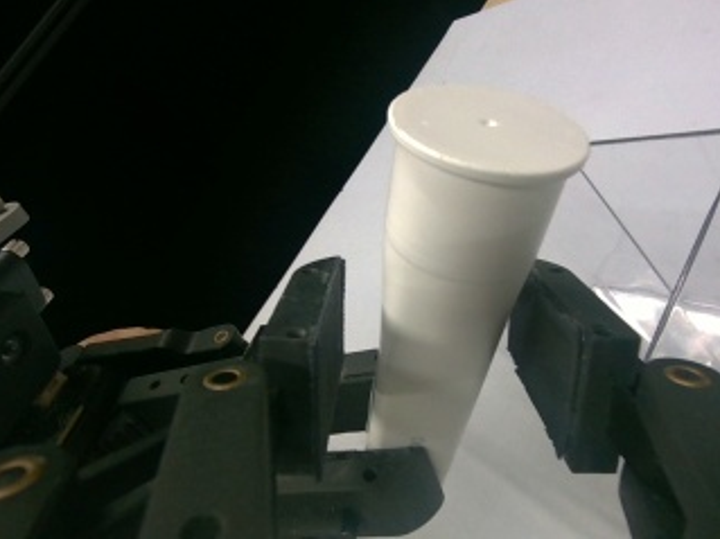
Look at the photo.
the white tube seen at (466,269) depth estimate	68 mm
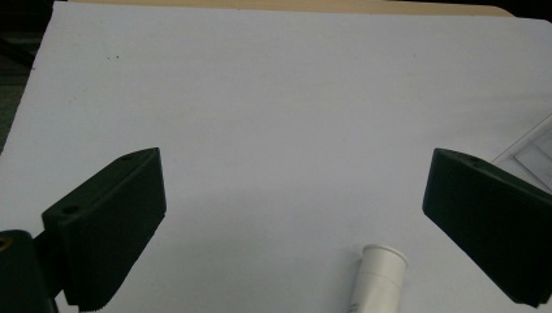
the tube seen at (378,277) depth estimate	155 mm
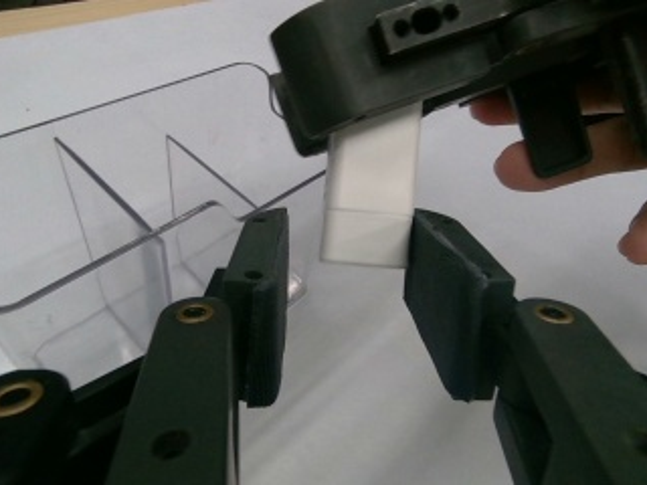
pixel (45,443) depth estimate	50 mm
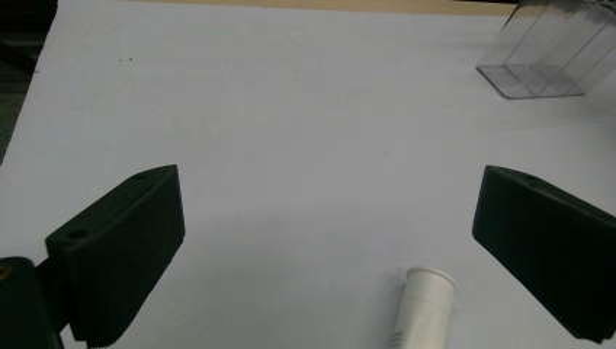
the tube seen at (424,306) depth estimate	154 mm
